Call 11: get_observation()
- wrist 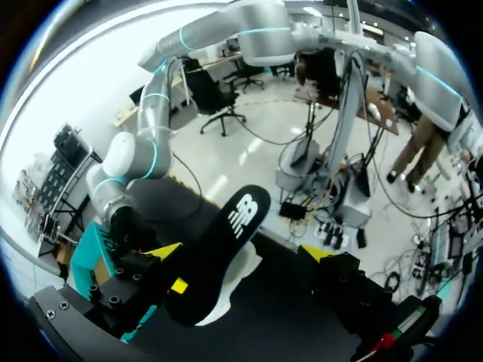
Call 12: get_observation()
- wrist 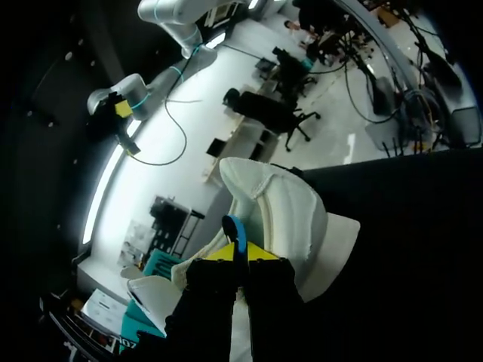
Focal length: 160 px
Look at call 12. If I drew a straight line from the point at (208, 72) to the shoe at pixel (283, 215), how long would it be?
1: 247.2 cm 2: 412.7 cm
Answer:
2
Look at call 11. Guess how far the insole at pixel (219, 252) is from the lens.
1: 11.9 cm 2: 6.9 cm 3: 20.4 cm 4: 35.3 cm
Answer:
3
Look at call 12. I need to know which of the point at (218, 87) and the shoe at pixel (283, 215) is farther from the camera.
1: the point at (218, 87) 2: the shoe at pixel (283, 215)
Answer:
1
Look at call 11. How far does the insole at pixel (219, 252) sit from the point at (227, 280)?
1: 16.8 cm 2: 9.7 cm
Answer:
1
